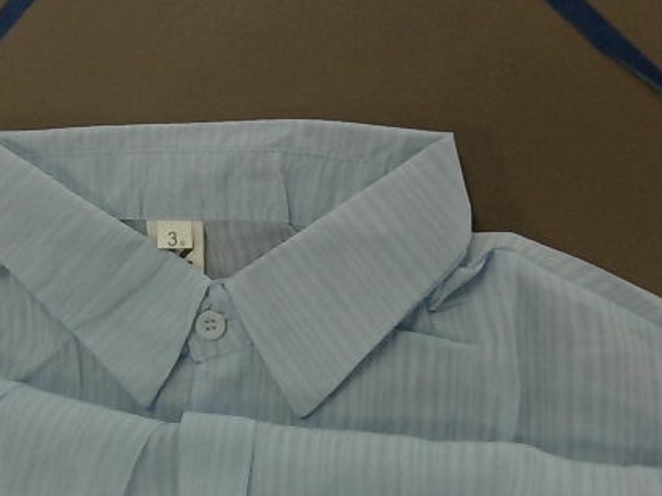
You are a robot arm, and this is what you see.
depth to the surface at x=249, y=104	0.30 m
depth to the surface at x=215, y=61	0.30 m
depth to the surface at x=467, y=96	0.29 m
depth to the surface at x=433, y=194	0.28 m
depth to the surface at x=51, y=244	0.30 m
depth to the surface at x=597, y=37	0.29 m
